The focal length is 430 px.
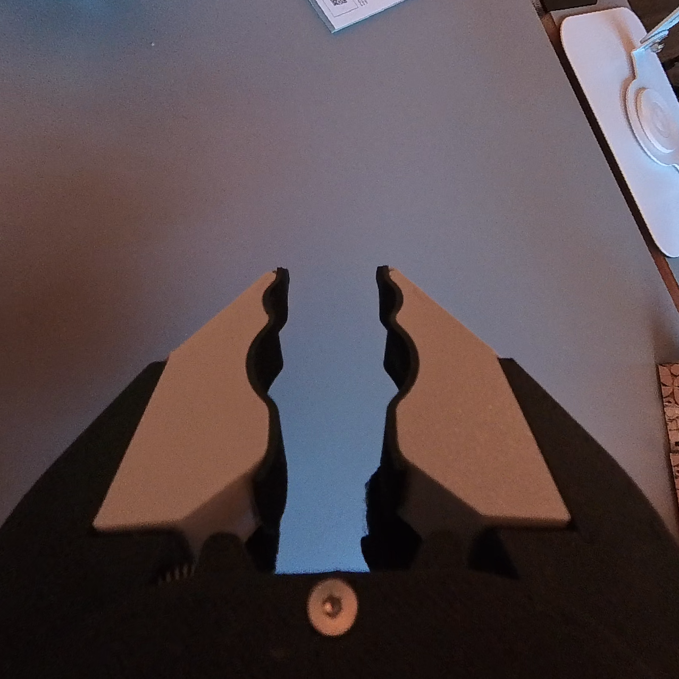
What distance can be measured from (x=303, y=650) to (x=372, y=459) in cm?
15.7

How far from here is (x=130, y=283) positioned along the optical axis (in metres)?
0.163

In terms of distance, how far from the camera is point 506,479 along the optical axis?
0.232 feet

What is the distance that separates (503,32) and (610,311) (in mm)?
220

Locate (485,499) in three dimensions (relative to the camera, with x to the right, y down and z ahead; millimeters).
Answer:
(23, 24, 68)

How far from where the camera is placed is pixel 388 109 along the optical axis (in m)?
0.237

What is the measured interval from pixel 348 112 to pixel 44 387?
19.0 cm

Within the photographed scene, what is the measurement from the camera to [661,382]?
328 mm

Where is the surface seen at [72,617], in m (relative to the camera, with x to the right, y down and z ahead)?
(-0.033, 0.034, 0.055)

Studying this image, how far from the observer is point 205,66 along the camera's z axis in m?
0.187

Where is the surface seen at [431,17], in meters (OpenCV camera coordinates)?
(0.060, -0.212, 0.265)

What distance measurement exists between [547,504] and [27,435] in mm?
154

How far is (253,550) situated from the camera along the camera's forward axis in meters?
0.172

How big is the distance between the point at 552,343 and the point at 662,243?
183 millimetres

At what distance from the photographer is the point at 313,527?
0.186 meters

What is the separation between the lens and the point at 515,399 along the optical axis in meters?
0.085

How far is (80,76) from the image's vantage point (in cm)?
16.2
